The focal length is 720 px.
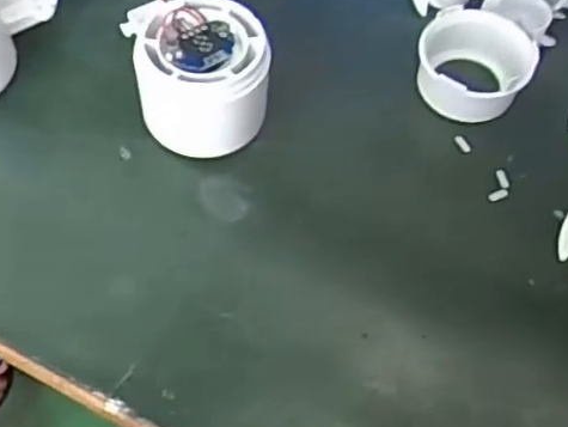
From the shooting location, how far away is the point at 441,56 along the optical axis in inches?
14.65

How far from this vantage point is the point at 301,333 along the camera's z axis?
30.1 cm

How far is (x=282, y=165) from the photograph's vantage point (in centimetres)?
34.3

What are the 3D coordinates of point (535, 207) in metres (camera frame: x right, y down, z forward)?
(0.114, -0.003, 0.329)

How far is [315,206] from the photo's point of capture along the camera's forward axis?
33.3 cm

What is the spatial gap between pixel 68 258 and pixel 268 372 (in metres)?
0.10

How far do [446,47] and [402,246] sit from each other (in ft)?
0.38

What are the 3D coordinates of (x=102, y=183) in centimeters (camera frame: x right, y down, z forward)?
(-8.4, -1.4, 33.3)

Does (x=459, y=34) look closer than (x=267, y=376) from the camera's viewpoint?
No

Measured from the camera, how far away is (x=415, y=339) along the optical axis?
0.971ft

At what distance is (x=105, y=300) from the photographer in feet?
1.02

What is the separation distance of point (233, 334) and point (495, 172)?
0.478ft

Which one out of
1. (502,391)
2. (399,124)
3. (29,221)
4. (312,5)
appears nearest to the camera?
(502,391)

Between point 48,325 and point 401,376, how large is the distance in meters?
0.15

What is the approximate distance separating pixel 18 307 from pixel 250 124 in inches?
5.20

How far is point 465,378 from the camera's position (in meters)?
0.29

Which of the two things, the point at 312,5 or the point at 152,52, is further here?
the point at 312,5

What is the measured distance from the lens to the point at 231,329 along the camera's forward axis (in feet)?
1.00

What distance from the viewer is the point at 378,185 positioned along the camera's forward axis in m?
0.34

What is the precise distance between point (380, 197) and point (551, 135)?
0.299ft

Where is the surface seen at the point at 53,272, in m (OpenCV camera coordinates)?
(-0.101, 0.026, 0.313)

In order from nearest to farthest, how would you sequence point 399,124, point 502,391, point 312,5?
point 502,391 < point 399,124 < point 312,5

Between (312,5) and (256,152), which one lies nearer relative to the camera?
(256,152)
